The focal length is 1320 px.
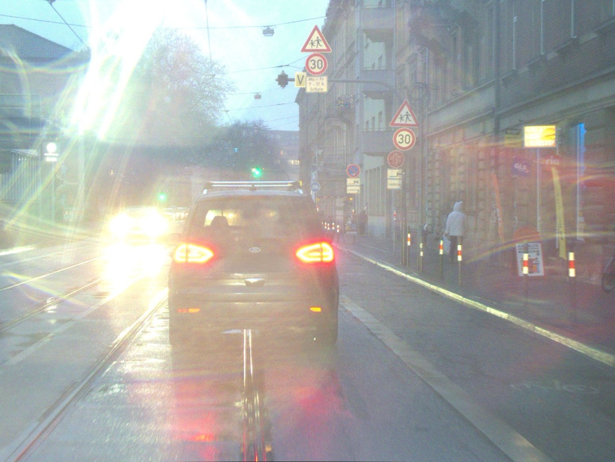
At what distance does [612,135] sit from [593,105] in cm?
166

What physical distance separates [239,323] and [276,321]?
1.26ft

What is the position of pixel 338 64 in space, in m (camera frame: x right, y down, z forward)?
(0.83, -4.42, 35.17)

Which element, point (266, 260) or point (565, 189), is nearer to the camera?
point (266, 260)

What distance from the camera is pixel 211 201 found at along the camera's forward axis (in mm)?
13205

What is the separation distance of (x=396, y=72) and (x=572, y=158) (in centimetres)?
823

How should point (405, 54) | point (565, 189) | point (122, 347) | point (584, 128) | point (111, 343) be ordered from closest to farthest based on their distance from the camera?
point (122, 347)
point (111, 343)
point (584, 128)
point (565, 189)
point (405, 54)

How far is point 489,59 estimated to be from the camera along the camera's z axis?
39.0m

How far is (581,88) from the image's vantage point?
2728cm

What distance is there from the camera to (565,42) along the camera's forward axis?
2905 centimetres

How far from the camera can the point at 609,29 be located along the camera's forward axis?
81.4 ft

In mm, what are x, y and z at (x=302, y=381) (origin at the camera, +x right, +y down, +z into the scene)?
(-47, 1480, 13058)

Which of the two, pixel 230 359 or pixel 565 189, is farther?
pixel 565 189

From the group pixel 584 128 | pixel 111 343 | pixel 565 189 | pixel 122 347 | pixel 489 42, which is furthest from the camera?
pixel 489 42

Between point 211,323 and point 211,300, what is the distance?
236mm

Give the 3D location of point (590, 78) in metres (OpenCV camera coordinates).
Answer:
(5.58, -2.97, 26.01)

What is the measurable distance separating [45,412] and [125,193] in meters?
3.74

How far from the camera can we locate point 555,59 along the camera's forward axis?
97.0 ft

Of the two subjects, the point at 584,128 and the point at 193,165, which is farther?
the point at 584,128

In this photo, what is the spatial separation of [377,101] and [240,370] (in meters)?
22.9

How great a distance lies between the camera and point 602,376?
13.0 meters

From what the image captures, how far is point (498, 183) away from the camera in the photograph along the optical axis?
37.2 metres

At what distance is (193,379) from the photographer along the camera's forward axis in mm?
12998
